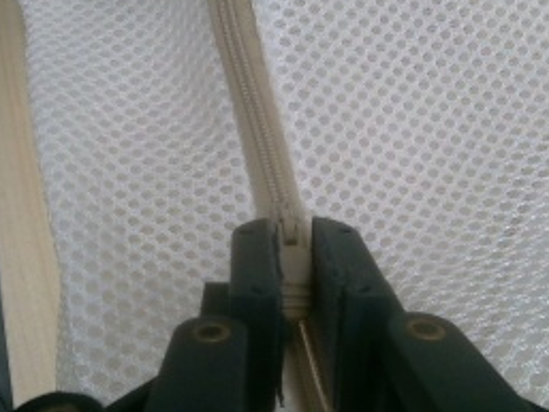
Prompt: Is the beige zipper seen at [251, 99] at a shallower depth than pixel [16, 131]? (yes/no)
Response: yes

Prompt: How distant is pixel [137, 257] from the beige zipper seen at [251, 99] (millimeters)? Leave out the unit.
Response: 50

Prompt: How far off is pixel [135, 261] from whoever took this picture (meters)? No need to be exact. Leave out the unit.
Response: 0.11

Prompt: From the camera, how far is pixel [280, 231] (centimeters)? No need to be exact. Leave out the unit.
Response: 10

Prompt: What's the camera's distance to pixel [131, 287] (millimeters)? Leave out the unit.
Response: 102

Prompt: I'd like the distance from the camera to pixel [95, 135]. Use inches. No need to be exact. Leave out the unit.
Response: 5

